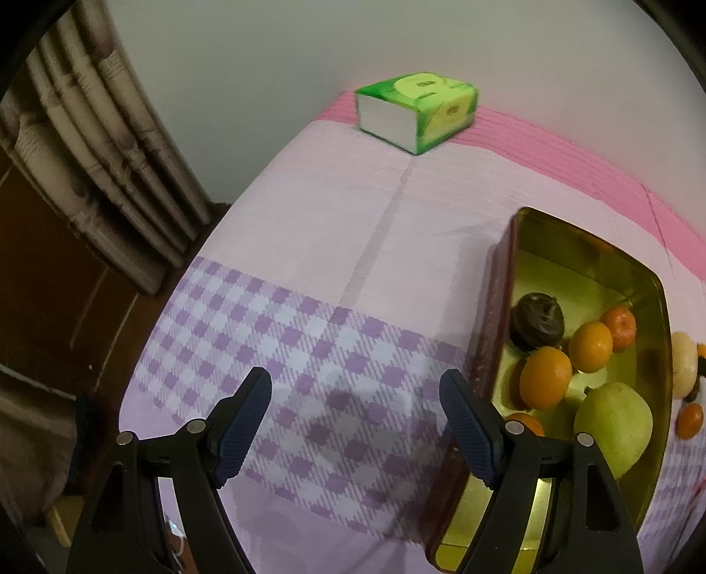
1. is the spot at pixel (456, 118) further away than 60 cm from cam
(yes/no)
No.
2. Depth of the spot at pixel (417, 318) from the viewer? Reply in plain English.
Roughly 17.7 cm from the viewpoint.
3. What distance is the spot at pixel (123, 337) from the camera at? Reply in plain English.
Roughly 80.2 cm.
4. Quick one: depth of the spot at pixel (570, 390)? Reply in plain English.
It's 14.1 cm away.
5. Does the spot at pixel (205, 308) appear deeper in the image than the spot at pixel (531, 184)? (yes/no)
No.
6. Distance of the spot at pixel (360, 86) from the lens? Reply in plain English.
Depth: 36.0 cm.
